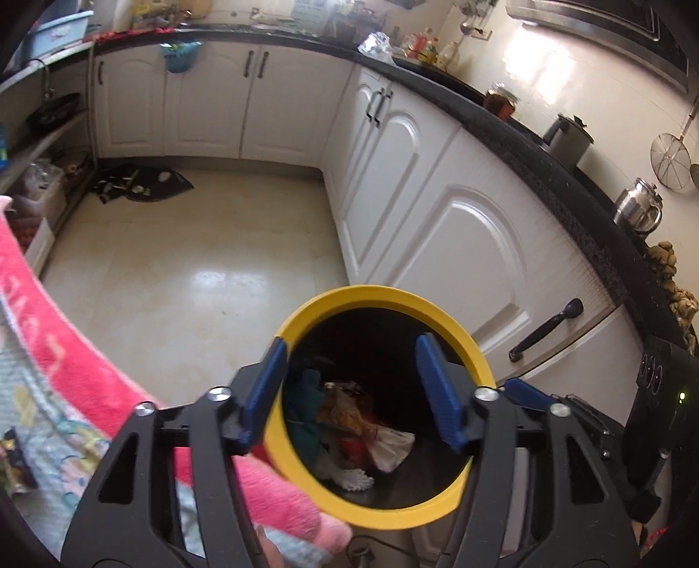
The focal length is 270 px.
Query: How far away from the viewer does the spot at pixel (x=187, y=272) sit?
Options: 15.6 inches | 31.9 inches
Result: 31.9 inches
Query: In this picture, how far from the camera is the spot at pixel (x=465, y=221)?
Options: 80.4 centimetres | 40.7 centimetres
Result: 40.7 centimetres
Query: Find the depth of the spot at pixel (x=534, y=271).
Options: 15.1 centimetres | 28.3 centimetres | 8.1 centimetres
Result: 28.3 centimetres
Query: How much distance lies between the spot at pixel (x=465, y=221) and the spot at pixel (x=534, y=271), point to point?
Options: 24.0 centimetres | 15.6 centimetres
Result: 15.6 centimetres
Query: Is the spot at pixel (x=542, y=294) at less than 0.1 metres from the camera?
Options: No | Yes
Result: No
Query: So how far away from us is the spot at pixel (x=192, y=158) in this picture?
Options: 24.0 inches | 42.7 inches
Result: 42.7 inches
